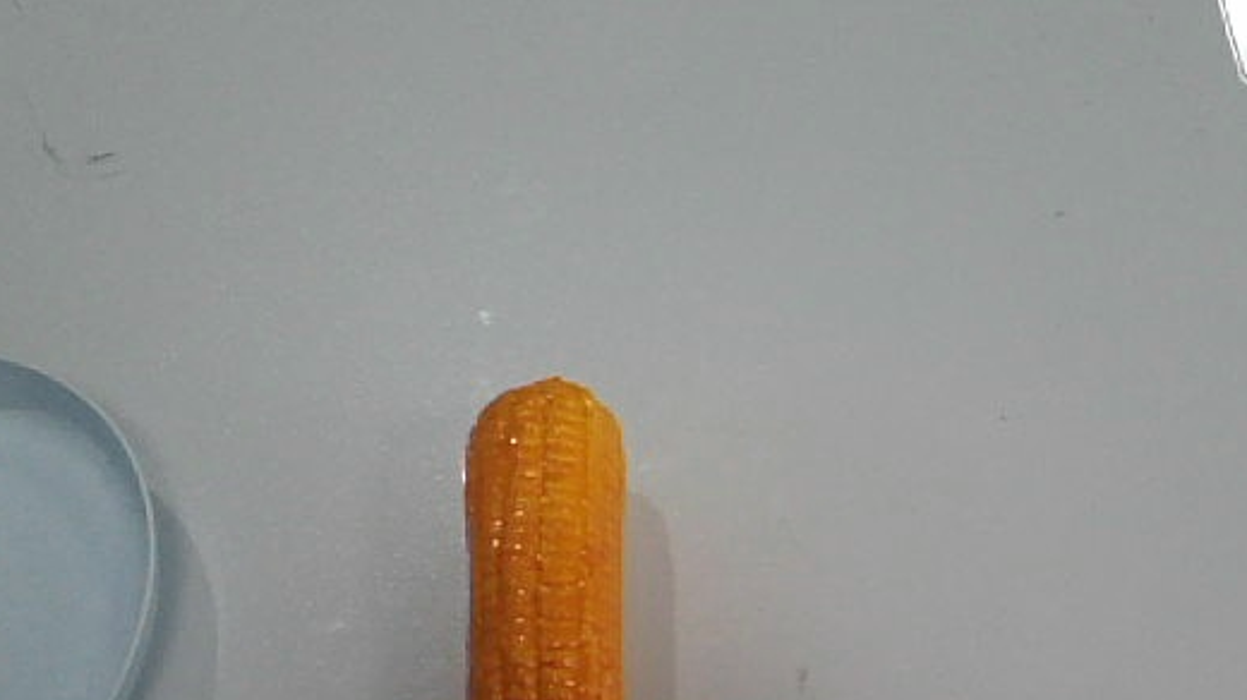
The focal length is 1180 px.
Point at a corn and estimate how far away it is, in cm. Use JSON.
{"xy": [543, 449], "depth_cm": 31.9}
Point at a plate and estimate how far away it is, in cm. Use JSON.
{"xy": [63, 535], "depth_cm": 36.7}
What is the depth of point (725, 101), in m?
0.437
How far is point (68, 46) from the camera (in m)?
0.471
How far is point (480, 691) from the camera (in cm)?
29.8
